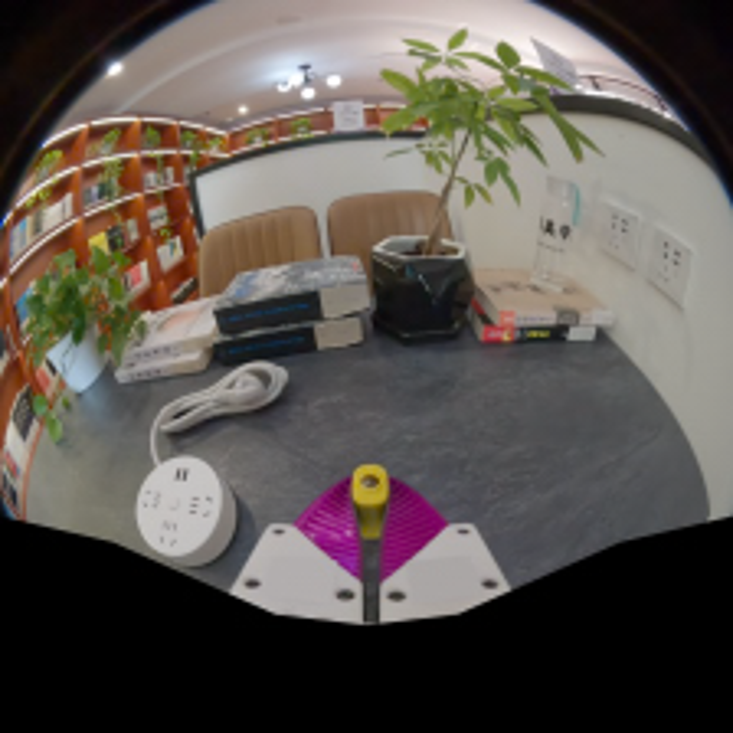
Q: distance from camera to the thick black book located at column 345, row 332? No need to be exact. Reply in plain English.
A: Roughly 366 millimeters.
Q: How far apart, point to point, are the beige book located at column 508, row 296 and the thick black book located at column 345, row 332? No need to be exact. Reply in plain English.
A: approx 235 millimeters
